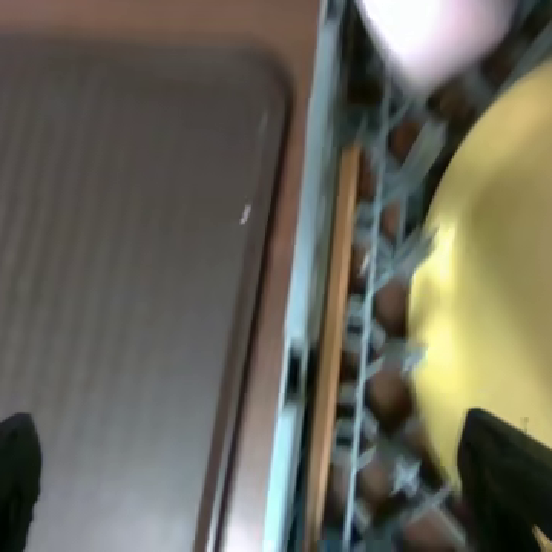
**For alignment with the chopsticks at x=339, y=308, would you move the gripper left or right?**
right

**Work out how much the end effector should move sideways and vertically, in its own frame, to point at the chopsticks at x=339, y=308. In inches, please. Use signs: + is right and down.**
2.3, 2.8

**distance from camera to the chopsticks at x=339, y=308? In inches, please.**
11.8

